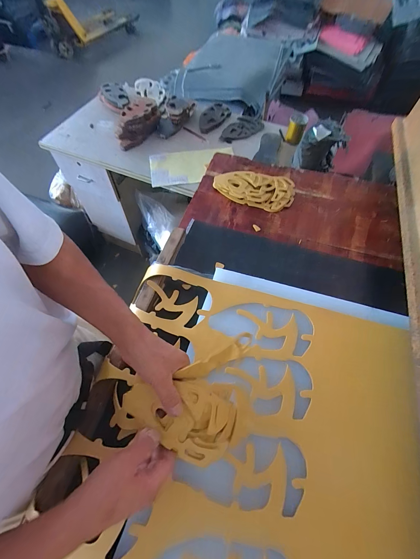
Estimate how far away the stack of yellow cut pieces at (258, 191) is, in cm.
74.3
